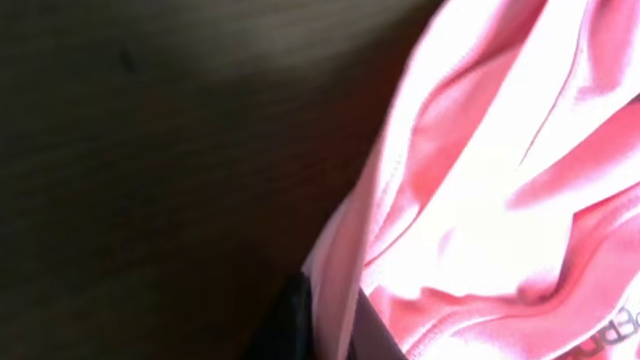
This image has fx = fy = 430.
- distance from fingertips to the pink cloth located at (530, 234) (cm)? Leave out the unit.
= 8.3
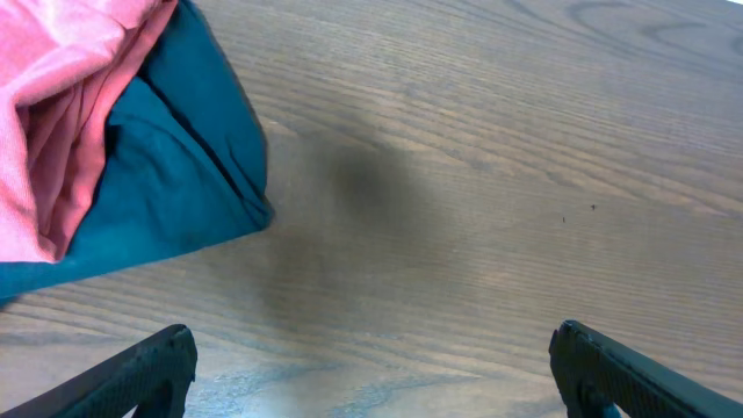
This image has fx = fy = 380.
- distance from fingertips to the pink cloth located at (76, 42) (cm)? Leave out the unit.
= 25.9
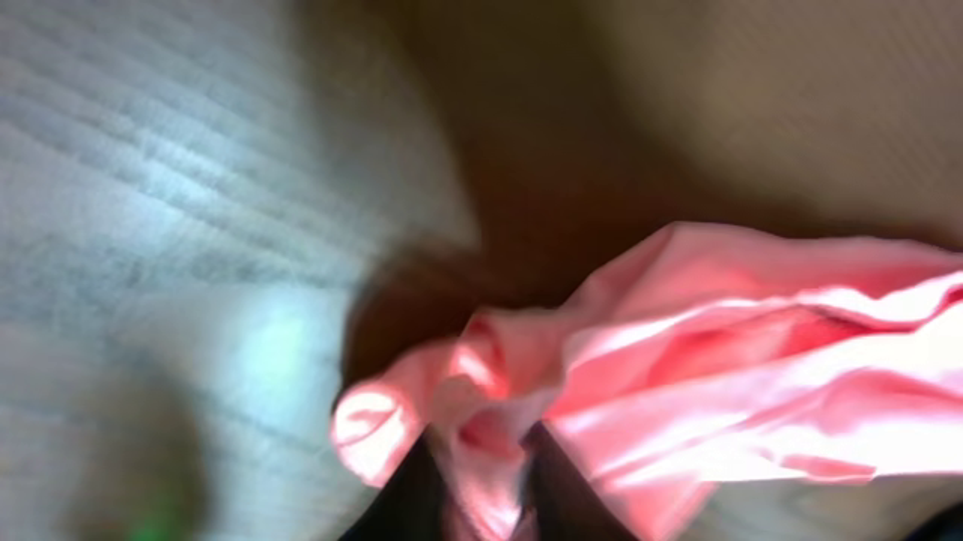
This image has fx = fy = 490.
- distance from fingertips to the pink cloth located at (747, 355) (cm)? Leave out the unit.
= 15.2
